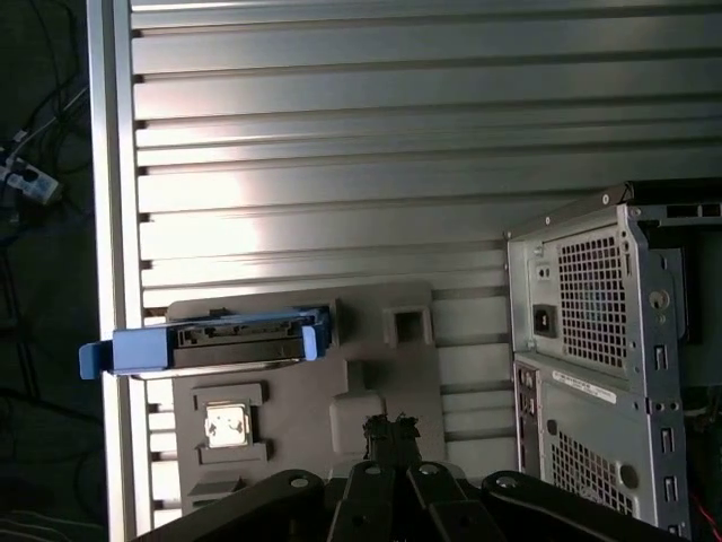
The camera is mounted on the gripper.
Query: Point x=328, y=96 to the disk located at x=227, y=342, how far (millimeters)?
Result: 249 mm
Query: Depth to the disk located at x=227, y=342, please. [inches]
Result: 8.6 in
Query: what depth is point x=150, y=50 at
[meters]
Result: 0.377 m
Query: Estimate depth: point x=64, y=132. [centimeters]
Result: 119.1 cm
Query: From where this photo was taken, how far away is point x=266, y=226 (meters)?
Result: 0.374 m
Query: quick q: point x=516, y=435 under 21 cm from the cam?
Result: no
